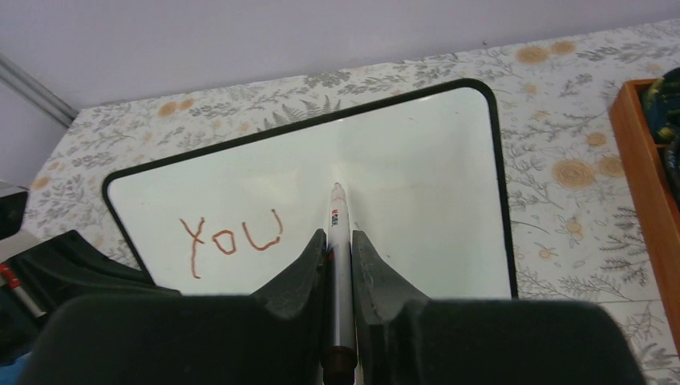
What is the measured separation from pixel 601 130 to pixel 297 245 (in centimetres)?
37.2

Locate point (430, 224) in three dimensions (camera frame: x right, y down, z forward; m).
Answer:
(0.066, 0.022, 0.265)

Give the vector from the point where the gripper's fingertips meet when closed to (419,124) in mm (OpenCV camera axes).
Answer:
(53, -67, 88)

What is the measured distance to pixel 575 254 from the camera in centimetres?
33.2

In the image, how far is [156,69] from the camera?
24.62 inches

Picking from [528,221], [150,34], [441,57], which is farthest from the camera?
[150,34]

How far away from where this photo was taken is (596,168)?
37.1cm

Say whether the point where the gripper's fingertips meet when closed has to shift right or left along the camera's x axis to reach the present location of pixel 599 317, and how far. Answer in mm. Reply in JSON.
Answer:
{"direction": "right", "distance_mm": 26}

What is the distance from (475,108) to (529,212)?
0.631ft

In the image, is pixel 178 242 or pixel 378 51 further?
pixel 378 51

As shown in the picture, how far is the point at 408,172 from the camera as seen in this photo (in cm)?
25.0

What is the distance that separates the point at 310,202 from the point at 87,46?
600mm

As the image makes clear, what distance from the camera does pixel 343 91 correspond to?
542 millimetres

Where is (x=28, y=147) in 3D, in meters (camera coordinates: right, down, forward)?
(-0.615, -0.096, 0.669)

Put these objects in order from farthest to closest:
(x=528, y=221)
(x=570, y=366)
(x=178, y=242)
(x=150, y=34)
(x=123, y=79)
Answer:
(x=123, y=79) → (x=150, y=34) → (x=528, y=221) → (x=178, y=242) → (x=570, y=366)

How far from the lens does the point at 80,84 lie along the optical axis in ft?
2.22

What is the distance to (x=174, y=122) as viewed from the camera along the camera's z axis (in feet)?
2.02

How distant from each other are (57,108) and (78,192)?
26.4 cm

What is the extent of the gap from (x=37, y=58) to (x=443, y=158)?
77.5 centimetres

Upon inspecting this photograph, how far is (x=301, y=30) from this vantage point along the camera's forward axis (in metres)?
0.53

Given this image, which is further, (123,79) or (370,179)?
(123,79)

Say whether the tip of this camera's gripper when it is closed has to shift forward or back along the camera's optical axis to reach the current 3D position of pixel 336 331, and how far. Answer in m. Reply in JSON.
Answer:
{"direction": "back", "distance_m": 0.062}

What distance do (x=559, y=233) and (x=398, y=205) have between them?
198mm

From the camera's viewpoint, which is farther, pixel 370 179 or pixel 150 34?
pixel 150 34

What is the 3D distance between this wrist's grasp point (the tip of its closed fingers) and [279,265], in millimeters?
149

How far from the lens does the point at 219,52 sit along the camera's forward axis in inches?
22.84

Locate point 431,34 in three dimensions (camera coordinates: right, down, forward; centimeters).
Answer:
(13.3, -24.3, 51.6)
